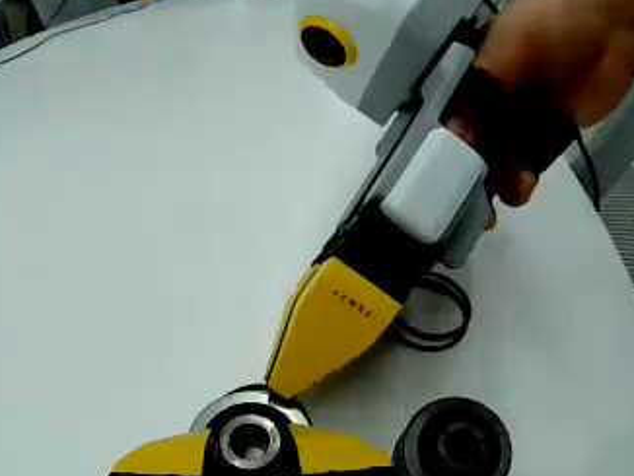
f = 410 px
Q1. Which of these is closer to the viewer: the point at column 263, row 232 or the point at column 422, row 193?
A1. the point at column 422, row 193

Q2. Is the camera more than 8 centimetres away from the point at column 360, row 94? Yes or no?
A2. yes

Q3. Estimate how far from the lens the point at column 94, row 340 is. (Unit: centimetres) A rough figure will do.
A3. 16 centimetres

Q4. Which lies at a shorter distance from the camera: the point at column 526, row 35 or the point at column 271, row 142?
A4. the point at column 526, row 35

